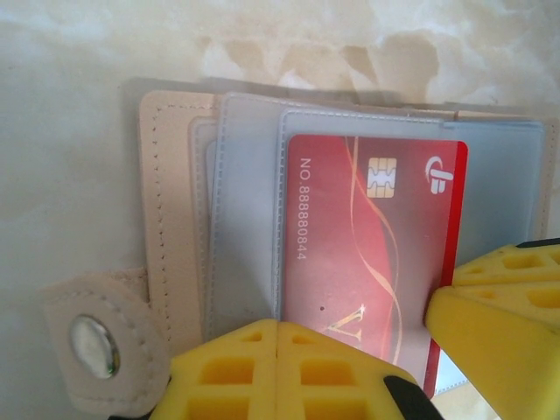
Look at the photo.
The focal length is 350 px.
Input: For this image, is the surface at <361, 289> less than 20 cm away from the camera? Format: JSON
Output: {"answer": true}
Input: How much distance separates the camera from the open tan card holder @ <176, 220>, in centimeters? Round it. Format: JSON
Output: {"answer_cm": 8}
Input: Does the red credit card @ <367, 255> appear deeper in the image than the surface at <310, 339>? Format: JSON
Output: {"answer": true}
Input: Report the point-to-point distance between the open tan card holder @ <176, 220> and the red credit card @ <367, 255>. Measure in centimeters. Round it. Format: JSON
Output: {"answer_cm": 5}
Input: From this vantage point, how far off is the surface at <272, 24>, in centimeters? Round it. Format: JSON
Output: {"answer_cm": 9}
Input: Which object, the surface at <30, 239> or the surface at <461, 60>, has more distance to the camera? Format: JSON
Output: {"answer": "surface at <461, 60>"}
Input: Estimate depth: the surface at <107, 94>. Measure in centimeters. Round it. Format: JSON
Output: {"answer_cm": 8}
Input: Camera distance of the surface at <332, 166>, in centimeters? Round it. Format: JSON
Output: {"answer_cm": 9}
